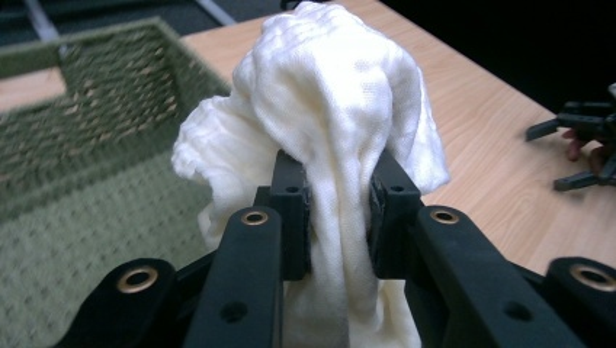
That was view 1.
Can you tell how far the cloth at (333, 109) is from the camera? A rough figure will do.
Close to 9 cm.
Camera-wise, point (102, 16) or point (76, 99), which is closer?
Point (76, 99), it seems.
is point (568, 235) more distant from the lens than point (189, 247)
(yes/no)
yes
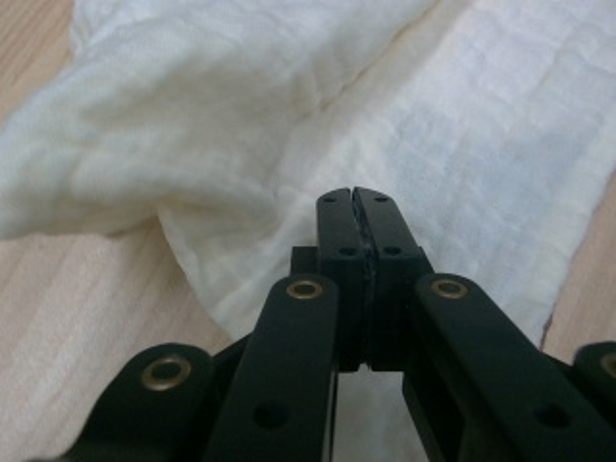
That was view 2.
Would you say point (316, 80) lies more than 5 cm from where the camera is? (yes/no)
yes
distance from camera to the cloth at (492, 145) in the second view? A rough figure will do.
12 cm.
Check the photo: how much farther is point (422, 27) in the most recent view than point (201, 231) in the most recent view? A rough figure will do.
It's 4 cm deeper.
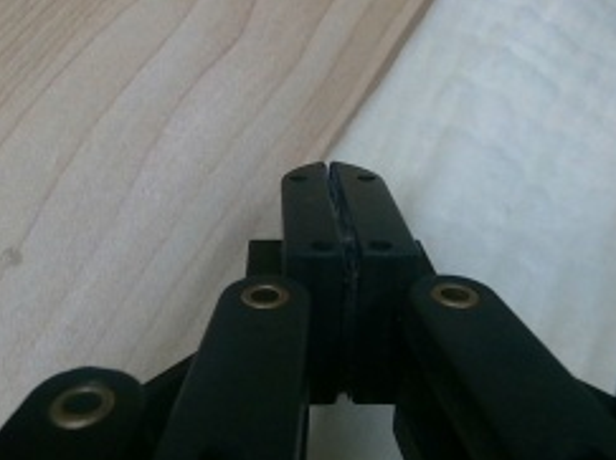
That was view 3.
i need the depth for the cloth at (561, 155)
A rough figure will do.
That's 12 cm.
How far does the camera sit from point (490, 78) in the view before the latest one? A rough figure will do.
13 cm from the camera.
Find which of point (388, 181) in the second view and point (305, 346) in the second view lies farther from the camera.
My answer is point (388, 181) in the second view.
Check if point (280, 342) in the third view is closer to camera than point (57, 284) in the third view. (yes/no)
yes
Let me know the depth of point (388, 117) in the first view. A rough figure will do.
The depth is 9 cm.
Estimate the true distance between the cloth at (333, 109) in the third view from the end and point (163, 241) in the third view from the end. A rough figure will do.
Just about 24 cm.
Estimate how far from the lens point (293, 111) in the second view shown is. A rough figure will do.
11 cm or so.
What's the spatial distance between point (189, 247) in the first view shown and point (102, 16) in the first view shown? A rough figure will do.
It's about 173 cm.
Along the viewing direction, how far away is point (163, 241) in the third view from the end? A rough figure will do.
That's 27 cm.
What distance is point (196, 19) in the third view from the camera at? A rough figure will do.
The camera is 13 cm from point (196, 19) in the third view.
